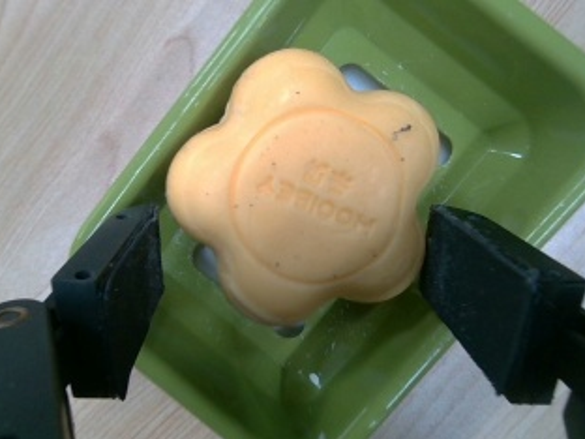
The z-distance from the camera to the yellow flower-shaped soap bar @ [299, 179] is 7.3 centimeters.
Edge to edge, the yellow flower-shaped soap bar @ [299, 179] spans 5.4 centimeters.
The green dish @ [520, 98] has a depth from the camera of 10.7 centimeters.
